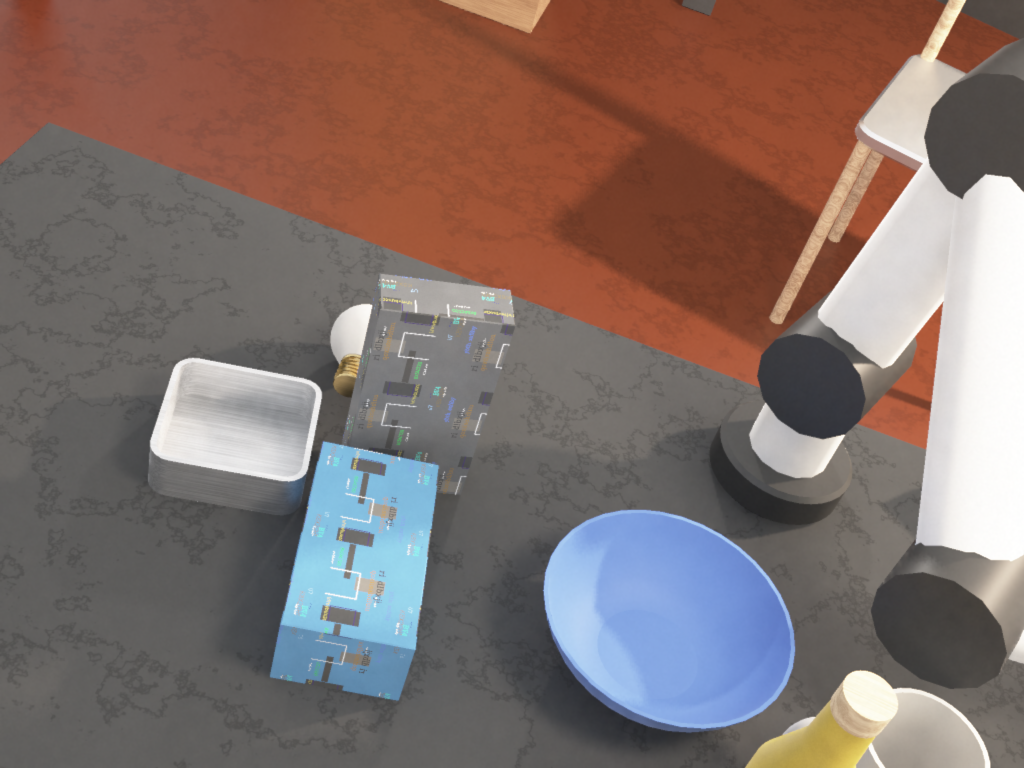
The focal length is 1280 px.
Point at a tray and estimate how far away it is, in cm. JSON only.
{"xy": [234, 437], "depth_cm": 99.3}
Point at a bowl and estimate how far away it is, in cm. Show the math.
Pixel: (668, 621)
Edge pixels: (574, 528), (758, 712)
Span in pixels = sqrt((758 - 574)^2 + (712 - 528)^2) = 260 px
True span ≈ 18.2 cm
Depth = focal length * true span / span in pixels = 1280 * 18.2 / 260 = 89.6 cm
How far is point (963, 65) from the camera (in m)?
3.69
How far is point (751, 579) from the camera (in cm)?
95.7
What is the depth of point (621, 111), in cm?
303.7
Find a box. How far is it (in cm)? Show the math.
Pixel: (429, 372)
Edge pixels: (359, 366), (492, 395)
Span in pixels = sqrt((492 - 359)^2 + (395 - 366)^2) = 136 px
True span ≈ 9.9 cm
Depth = focal length * true span / span in pixels = 1280 * 9.9 / 136 = 93.2 cm
